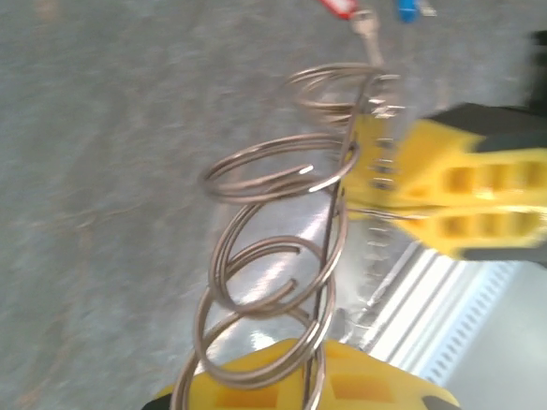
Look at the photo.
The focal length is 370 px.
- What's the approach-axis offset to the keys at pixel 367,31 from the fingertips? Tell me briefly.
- Around 326 millimetres to go.
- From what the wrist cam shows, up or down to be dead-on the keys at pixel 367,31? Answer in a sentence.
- It's up.
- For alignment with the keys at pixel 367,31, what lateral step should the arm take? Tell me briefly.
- 63 millimetres right, roughly.
